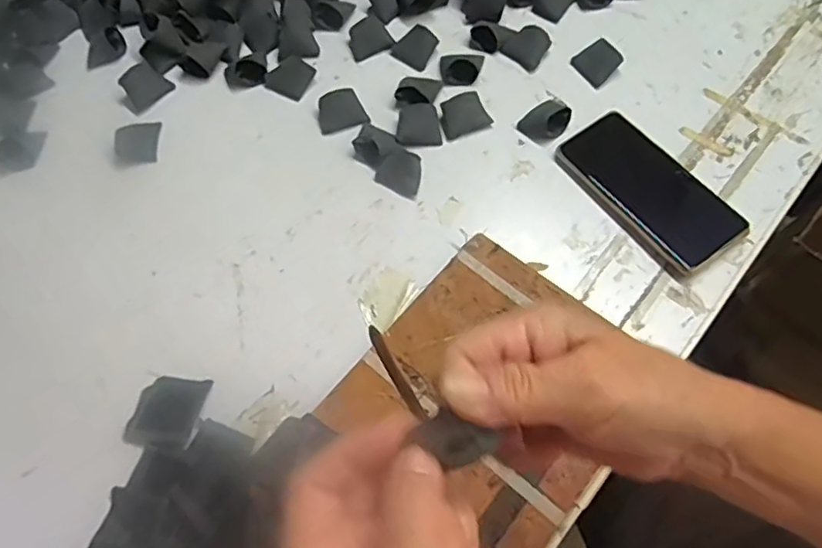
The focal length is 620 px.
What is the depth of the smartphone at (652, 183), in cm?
52.9
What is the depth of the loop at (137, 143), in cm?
57.7
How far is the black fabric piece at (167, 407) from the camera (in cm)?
45.3
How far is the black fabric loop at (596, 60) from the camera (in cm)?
60.3
